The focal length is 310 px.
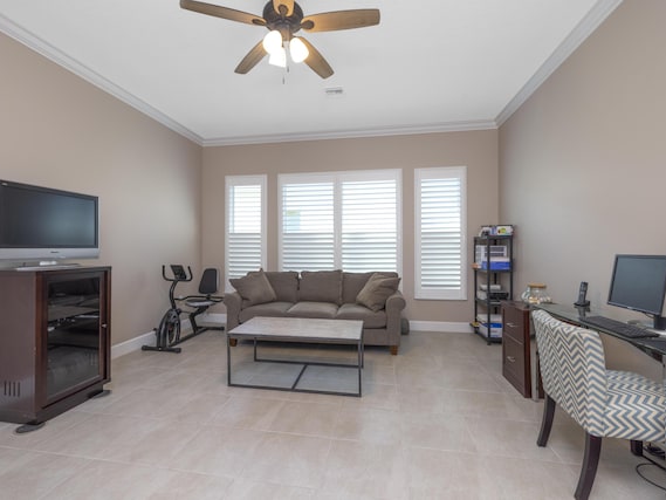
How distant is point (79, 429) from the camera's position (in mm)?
2081

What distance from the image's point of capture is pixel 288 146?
4.98 m

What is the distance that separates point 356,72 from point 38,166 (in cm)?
305

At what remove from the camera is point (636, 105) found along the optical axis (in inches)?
85.1

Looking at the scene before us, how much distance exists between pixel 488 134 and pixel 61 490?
18.2 ft

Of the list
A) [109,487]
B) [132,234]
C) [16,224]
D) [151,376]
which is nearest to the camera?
[109,487]

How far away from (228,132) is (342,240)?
2.44 metres

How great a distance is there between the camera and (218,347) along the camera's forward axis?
12.8 feet

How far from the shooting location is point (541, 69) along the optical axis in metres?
3.22

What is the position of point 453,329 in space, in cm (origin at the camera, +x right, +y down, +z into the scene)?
(174, 116, 467)

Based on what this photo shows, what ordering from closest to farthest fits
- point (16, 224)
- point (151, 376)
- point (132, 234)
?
point (16, 224), point (151, 376), point (132, 234)

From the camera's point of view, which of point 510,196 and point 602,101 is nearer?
point 602,101

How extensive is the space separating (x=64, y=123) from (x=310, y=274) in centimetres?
321

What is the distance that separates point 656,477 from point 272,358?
2.98 metres

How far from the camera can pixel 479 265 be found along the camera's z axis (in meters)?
4.30

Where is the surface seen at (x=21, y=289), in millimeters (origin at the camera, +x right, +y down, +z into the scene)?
(-2134, 272, 2050)

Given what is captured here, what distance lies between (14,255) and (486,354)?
4507mm

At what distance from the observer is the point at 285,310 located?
3897mm

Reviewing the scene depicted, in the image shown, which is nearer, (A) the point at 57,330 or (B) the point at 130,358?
(A) the point at 57,330

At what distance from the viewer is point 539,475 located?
69.8 inches

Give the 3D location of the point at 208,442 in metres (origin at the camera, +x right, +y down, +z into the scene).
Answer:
(-0.80, 1.24, 1.99)

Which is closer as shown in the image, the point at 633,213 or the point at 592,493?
the point at 592,493

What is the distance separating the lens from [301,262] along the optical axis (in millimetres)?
4950
